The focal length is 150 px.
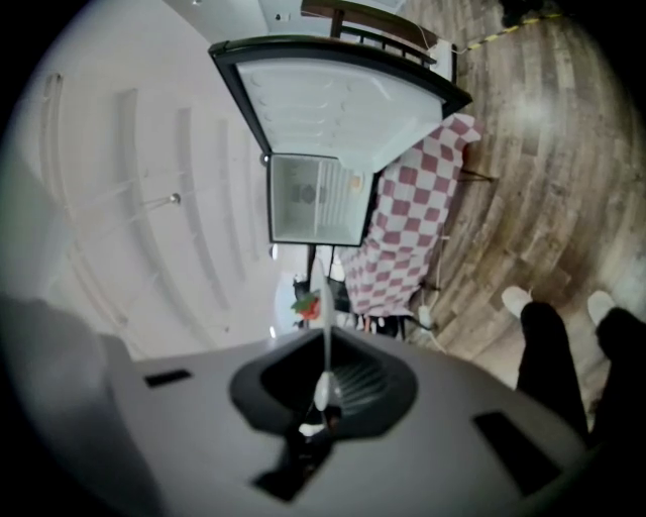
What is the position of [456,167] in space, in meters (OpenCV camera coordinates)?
(0.563, -0.378, 0.480)

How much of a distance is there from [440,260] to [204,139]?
15.662ft

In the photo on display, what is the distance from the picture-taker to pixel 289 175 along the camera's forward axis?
0.724 m

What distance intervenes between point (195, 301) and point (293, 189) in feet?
12.030

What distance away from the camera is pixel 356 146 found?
1.375ft

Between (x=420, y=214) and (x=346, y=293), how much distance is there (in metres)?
0.995

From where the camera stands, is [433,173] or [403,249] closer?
[433,173]

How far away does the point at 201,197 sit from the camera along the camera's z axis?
9.341 feet

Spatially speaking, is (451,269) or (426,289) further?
(426,289)

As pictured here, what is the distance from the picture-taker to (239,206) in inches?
139.10

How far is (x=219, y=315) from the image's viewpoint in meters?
3.445

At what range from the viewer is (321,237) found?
2.406 ft

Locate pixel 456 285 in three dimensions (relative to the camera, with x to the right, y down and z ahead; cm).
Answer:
(93.4, 21.9, 88.2)

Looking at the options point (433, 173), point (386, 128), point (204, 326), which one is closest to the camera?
point (386, 128)

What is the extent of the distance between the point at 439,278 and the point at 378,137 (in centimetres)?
115.2

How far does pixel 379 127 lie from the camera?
0.307 meters

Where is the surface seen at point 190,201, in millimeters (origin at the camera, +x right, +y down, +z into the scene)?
(-2934, -1151, 2540)

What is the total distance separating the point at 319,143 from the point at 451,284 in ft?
3.993

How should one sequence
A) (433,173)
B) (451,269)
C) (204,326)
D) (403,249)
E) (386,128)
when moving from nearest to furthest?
(386,128) < (433,173) < (403,249) < (451,269) < (204,326)

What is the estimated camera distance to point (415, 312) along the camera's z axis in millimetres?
1269

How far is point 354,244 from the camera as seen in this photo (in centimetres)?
74.2

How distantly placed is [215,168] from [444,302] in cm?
478.1

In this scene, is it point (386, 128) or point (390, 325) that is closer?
point (386, 128)
